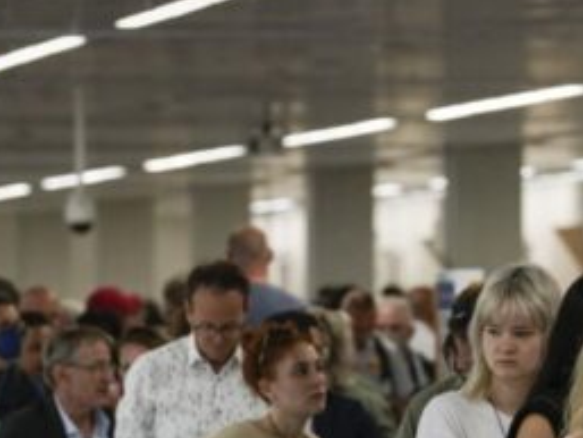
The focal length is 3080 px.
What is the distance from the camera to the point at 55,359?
9532 mm

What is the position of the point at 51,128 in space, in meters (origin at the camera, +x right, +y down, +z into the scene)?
(-2.32, -0.88, 29.96)

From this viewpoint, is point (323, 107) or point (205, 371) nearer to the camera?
point (205, 371)

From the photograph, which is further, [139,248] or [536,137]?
[139,248]

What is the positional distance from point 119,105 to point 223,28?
7229mm

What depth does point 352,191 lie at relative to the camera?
3838 centimetres

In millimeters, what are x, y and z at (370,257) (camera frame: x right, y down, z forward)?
(978, 475, 38023)

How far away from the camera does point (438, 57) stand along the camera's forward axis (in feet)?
72.9

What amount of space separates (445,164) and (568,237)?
12.5 meters

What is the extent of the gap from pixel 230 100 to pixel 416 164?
11.9 m

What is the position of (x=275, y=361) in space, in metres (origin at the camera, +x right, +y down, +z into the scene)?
(-0.04, 0.38, 8.23)

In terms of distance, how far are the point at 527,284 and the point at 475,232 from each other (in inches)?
1082

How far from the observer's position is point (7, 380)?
38.7ft

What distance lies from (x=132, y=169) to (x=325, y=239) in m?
2.54

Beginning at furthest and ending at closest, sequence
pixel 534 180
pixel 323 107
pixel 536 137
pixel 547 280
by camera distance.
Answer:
pixel 534 180, pixel 536 137, pixel 323 107, pixel 547 280

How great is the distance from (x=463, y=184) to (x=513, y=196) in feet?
1.89

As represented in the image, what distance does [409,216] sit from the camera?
5078 cm

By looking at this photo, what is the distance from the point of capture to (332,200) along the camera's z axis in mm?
38425

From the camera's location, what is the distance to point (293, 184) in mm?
43141

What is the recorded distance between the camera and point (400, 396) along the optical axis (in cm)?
1964

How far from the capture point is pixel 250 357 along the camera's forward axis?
8.39 metres

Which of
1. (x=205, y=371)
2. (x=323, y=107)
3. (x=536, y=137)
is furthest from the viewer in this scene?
(x=536, y=137)

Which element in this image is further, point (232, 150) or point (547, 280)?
point (232, 150)
